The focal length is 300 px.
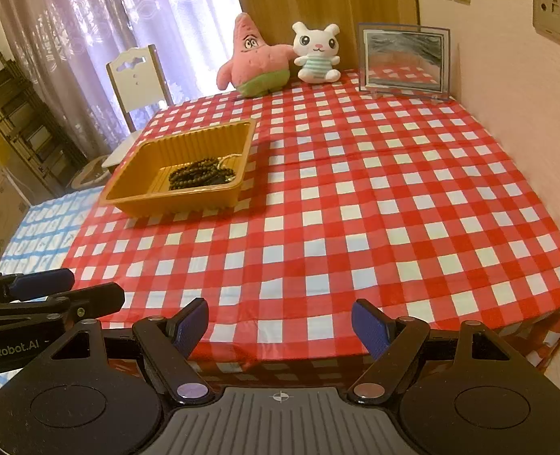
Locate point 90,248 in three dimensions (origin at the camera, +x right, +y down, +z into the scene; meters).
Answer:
(-0.357, 0.039, 0.489)

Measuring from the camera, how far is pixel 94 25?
1.292m

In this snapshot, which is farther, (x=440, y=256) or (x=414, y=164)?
(x=414, y=164)

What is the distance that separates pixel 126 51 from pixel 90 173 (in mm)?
953

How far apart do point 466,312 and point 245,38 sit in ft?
2.621

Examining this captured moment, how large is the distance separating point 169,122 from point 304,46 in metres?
0.440

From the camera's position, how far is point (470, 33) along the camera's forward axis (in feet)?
1.425

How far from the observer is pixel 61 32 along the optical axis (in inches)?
49.92

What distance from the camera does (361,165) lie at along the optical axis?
482 millimetres

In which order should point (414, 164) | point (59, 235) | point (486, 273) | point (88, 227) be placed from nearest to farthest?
point (486, 273) → point (414, 164) → point (88, 227) → point (59, 235)

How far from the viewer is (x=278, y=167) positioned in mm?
529

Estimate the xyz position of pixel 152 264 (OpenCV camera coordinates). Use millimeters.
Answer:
(-195, 57, 430)

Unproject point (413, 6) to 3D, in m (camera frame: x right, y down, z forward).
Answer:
(0.384, -0.641, 0.634)

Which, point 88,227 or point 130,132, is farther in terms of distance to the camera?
point 130,132

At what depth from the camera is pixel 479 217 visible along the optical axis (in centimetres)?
35.3

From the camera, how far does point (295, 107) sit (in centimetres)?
69.1

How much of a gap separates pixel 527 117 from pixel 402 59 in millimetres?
334

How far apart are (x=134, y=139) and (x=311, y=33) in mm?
1417

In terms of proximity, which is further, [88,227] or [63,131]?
[63,131]

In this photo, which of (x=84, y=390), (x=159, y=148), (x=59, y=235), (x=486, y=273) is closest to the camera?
(x=84, y=390)

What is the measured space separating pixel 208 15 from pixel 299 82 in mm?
1057

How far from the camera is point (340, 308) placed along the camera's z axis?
12.54 inches

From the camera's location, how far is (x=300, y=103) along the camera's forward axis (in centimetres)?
70.2
